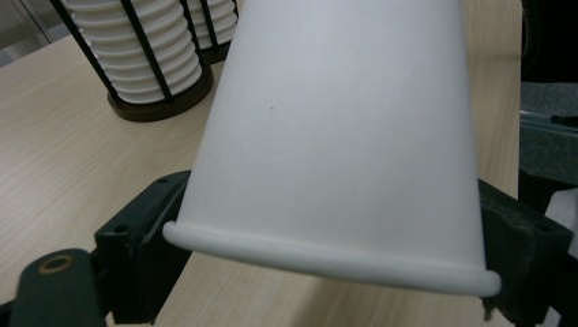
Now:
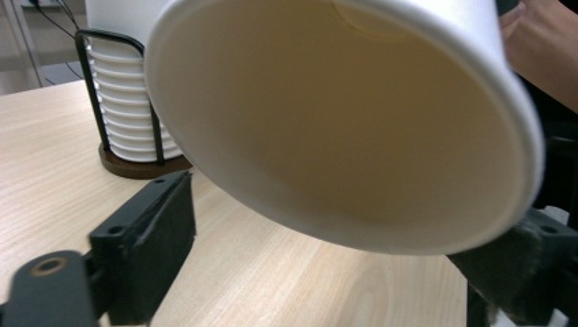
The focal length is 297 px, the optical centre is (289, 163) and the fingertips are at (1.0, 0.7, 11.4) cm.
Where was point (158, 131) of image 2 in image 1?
[157, 66]
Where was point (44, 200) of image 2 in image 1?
[71, 157]
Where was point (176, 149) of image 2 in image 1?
[183, 82]
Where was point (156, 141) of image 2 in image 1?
[157, 77]
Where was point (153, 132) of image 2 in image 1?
[152, 69]
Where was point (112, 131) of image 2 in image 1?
[113, 76]
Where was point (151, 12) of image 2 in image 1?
out of view
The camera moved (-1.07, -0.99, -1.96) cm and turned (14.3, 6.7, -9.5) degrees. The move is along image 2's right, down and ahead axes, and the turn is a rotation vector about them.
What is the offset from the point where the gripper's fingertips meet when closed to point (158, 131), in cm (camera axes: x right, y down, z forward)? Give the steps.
Same point in image 1: (157, 66)
Lens distortion: small
Without the rotation = (157, 66) rotated by (-14.3, -6.7, 9.5) degrees = (134, 117)
Parallax in x = 134 - 158 = -24 px
Pixels from centre = 134 - 289 = -155 px
Depth = (focal length * move right - pixels from centre * move ahead) / parallax = (297 * (-1.07) - (-155) * (-1.96)) / (-24) = (-317.79 - 303.8) / (-24) = -621.59 / (-24) = 25.9 cm
Right of the camera = (x - centre x) * depth / focal length = (158 - 289) * 25.9 / 297 = -11.4 cm
Down from the camera = (y - centre y) * depth / focal length = (131 - 163) * 25.9 / 297 = -2.8 cm
From the fingertips = (right, down, depth) - fingertips = (-11.4, -2.8, 25.9) - (1.0, 0.7, 11.4) = (-12.4, -3.5, 14.5) cm
Is that point where the fingertips would close? no
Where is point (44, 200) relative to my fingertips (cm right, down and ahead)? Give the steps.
Same point in image 1: (71, 157)
Lens distortion: small
Without the rotation = (71, 157) rotated by (-14.3, -6.7, 9.5) degrees = (7, 191)
Parallax in x = 7 - 44 = -37 px
Pixels from centre = 7 - 289 = -282 px
Depth = (focal length * move right - pixels from centre * move ahead) / parallax = (297 * (-1.07) - (-282) * (-1.96)) / (-37) = (-317.79 - 552.72) / (-37) = -870.51 / (-37) = 23.5 cm
Right of the camera: about -19.6 cm
Down from the camera: about 3.0 cm
From the fingertips = (right, down, depth) - fingertips = (-19.6, 3.0, 23.5) - (1.0, 0.7, 11.4) = (-20.6, 2.3, 12.1) cm
Is that point where the fingertips would close? no
